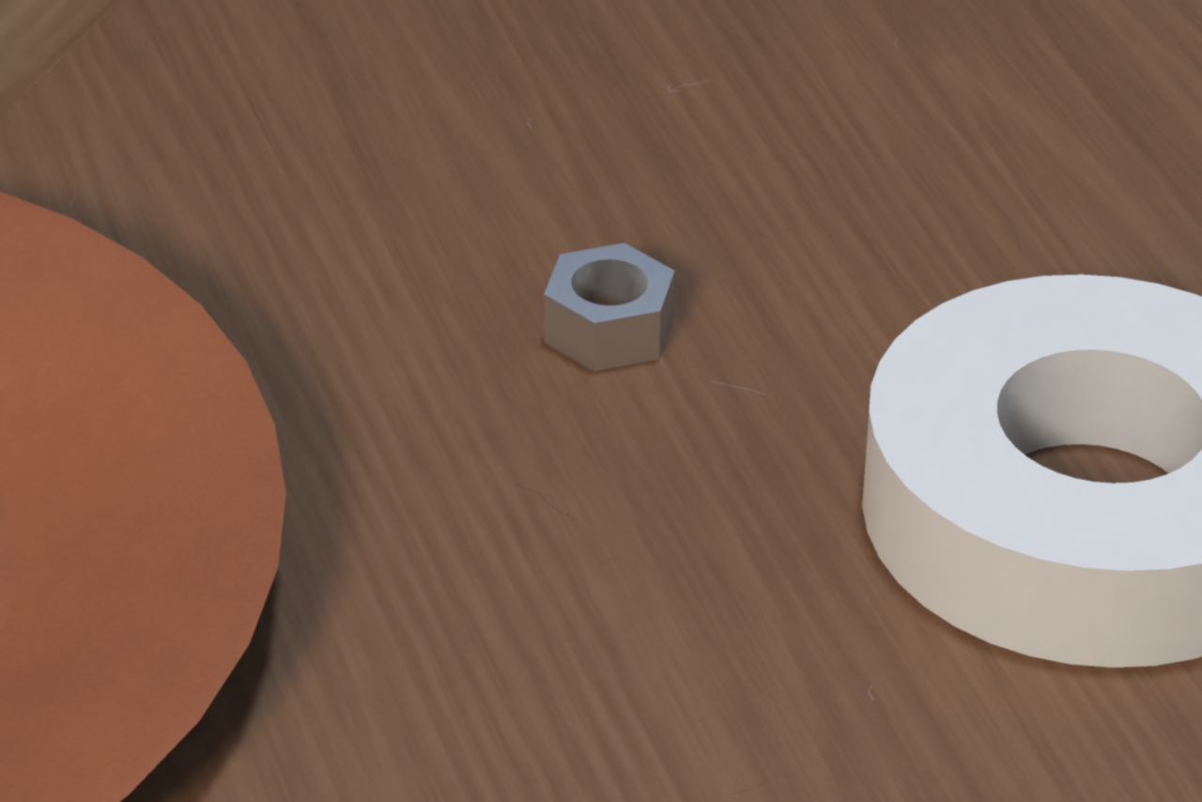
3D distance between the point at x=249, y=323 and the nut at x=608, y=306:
2.4 inches
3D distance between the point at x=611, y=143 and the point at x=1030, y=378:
4.3 inches
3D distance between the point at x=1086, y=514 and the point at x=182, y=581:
5.2 inches
